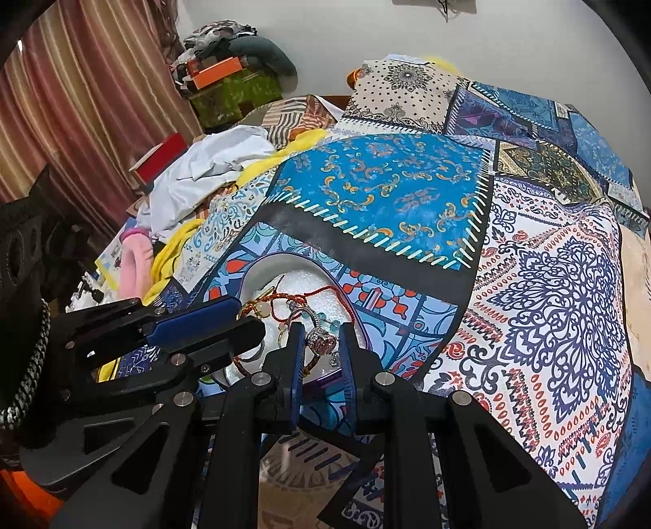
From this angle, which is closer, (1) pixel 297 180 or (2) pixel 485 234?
(2) pixel 485 234

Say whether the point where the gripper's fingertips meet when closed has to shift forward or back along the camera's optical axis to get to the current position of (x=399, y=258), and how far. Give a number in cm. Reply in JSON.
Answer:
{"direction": "forward", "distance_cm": 6.5}

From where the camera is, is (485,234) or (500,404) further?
(485,234)

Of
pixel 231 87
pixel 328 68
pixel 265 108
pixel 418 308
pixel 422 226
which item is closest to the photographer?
pixel 418 308

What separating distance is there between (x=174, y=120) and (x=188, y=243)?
5.139 ft

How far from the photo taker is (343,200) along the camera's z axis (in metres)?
0.234

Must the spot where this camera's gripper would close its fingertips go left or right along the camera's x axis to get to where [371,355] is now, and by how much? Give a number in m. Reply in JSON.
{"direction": "right", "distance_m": 0.020}

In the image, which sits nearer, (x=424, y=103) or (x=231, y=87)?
(x=424, y=103)

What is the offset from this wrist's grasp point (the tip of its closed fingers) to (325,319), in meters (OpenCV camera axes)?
(0.004, -0.006, 0.023)

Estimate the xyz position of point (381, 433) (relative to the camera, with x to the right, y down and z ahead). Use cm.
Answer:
(2.0, 5.1, 6.5)

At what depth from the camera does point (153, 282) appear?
1.613 feet

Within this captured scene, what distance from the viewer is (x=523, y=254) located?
148 millimetres

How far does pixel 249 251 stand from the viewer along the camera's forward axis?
21.8cm

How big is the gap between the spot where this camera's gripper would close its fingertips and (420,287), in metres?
0.090

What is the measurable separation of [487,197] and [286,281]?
8.05 inches

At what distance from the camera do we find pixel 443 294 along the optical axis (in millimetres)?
165

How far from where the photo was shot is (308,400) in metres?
0.137

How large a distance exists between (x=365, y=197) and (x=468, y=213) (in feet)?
0.330

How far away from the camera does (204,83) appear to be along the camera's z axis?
1.008 metres

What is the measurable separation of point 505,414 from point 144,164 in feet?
4.070

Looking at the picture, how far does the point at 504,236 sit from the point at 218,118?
1671mm

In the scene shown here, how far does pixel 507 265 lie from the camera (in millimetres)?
153

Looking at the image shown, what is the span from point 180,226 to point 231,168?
0.212 metres

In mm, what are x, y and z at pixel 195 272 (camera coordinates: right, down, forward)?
(-147, 4, 278)

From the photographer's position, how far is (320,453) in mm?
101

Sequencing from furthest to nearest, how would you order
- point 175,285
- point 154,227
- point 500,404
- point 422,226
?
1. point 154,227
2. point 175,285
3. point 422,226
4. point 500,404

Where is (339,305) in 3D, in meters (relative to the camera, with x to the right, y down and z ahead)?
(0.014, 0.023, 0.155)
